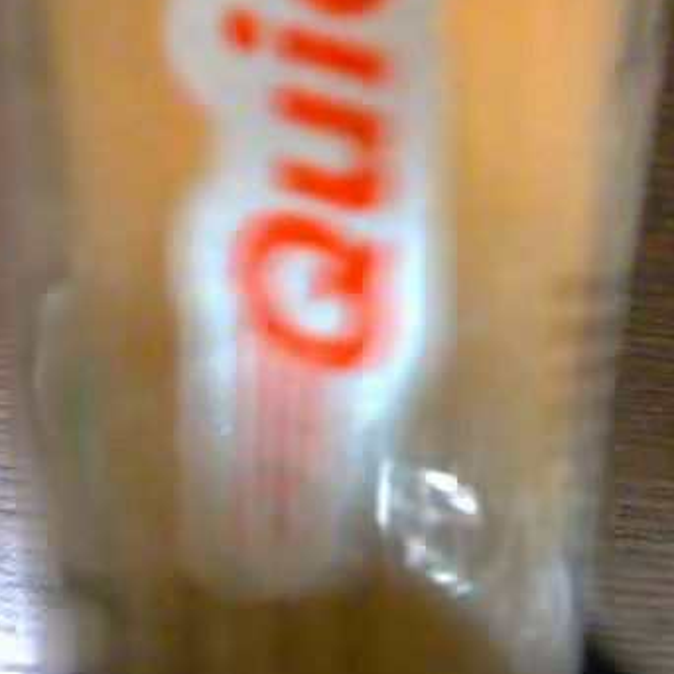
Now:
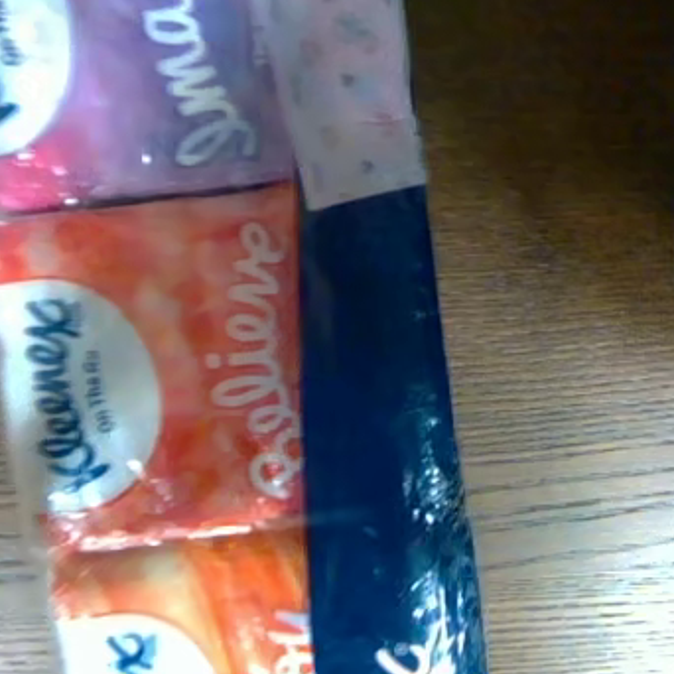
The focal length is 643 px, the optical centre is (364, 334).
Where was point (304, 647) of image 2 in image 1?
out of view
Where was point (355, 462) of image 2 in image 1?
out of view
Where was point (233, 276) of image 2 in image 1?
out of view
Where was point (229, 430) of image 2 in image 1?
out of view
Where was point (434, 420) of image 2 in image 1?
moved
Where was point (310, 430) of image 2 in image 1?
out of view
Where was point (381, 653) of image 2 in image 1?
out of view
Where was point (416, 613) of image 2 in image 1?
out of view
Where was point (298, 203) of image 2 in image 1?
out of view
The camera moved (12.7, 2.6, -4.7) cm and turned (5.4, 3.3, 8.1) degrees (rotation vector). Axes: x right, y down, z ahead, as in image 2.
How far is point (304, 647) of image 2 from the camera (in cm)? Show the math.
In image 1: out of view, so can't triangulate
Estimated depth ≈ 10.4 cm
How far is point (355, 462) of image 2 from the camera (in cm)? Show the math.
In image 1: out of view, so can't triangulate
Estimated depth ≈ 10.2 cm
